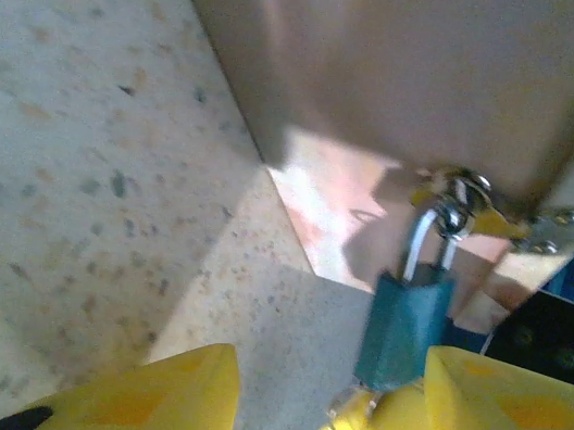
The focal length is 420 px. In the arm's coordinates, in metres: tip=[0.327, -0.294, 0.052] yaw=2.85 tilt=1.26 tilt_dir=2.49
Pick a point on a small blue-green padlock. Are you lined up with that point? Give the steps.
Small blue-green padlock: pixel (406, 325)
Spot straight below the gripper: (180, 314)
Offset right in the image ≈ 0.012 m
Offset up in the image ≈ 0.007 m (measured parallel to the ground, though from here the point appears below the landing spot)
Image right, in the arm's axes = (cos(yaw), sin(yaw)) = (cos(2.85), sin(2.85)) = (-0.958, 0.287)
Image up, in the arm's axes = (-sin(yaw), cos(yaw)) = (-0.287, -0.958)
Move = offset right × image right + offset up × image up = 0.012 × (-0.958, 0.287) + 0.007 × (-0.287, -0.958) = (-0.014, -0.003) m
New position = tip + move = (0.327, -0.294) + (-0.014, -0.003) = (0.313, -0.297) m
Distance to move = √((-0.014)² + (-0.003)²) = 0.014 m
Lined up (within 0.02 m)? 0.014 < 0.02, so yes
